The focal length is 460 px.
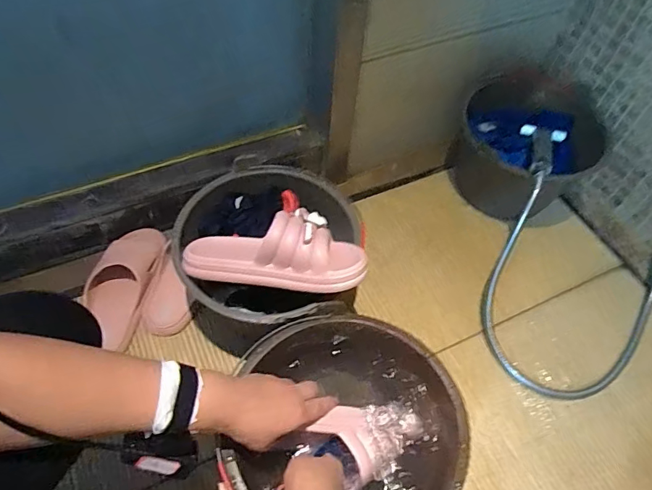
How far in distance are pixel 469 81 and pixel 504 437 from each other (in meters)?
0.681

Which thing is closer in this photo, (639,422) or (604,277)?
(639,422)

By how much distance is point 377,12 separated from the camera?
0.754 metres

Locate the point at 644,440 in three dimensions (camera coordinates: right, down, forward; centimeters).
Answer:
(49.1, 30.0, 70.6)

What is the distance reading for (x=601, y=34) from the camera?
34.73 inches

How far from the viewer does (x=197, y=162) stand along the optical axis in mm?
871

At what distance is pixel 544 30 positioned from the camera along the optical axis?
0.957 m

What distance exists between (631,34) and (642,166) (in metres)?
0.246

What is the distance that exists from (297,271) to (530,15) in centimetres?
76.5

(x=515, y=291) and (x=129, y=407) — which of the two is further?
(x=515, y=291)

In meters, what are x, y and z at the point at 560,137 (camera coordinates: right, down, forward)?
(0.442, -0.203, 0.868)

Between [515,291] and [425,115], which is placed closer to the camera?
[515,291]

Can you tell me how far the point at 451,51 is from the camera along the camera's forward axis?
877mm

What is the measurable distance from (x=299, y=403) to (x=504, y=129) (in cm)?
67.6

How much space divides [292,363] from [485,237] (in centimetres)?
49.5

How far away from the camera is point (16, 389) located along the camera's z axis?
1.110 feet

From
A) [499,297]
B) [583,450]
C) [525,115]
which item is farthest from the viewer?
[525,115]

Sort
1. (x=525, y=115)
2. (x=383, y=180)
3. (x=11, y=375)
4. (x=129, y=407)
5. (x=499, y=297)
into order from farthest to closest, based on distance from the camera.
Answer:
(x=383, y=180) > (x=525, y=115) > (x=499, y=297) > (x=129, y=407) > (x=11, y=375)

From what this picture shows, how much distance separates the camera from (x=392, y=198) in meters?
0.959

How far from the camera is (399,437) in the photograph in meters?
0.579

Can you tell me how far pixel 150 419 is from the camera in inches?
15.87

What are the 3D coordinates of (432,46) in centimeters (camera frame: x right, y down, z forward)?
(19.8, -36.9, 85.4)

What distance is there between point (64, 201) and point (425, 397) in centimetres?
68.2
